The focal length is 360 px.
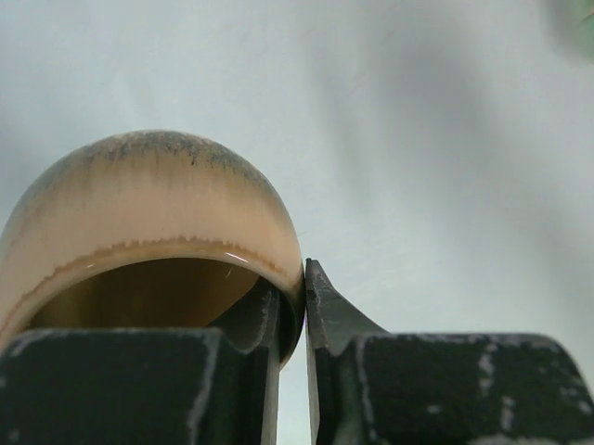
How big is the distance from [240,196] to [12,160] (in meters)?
0.251

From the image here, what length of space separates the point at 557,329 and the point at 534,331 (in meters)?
0.031

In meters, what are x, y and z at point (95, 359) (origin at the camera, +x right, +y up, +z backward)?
(-0.019, -0.013, -0.034)

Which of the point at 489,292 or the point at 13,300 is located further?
the point at 489,292

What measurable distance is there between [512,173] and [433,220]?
0.099m

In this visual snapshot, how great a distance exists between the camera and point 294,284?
0.391 feet

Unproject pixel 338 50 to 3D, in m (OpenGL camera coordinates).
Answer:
(0.033, 0.152, -0.313)

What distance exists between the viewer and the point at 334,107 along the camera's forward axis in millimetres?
316

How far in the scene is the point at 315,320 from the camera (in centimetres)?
9.0

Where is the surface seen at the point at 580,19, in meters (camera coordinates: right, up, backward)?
(0.280, 0.206, -0.360)

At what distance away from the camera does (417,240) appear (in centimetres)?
34.6

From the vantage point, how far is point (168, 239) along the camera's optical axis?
9.7 centimetres

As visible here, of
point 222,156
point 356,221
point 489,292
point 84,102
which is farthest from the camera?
point 489,292

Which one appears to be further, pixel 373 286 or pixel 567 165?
pixel 567 165

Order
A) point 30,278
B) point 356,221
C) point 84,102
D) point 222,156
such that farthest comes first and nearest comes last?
point 356,221, point 84,102, point 222,156, point 30,278

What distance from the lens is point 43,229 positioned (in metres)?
0.099

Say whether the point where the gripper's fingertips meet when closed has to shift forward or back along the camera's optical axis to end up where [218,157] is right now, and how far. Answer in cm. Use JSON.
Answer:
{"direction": "back", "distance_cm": 2.9}

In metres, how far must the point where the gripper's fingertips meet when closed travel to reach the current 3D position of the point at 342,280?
0.191

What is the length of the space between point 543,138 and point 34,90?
1.496 ft

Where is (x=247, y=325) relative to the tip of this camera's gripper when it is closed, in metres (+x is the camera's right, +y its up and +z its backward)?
(-0.010, -0.005, 0.067)

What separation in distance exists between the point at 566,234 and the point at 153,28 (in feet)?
1.455

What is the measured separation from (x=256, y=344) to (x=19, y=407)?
4.2cm

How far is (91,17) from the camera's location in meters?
0.269

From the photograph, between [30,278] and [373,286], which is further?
[373,286]

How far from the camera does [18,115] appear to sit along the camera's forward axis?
265 mm

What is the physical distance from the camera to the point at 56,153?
0.273 meters

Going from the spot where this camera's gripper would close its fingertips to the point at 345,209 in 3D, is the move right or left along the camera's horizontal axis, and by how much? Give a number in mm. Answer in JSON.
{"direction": "right", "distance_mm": 43}
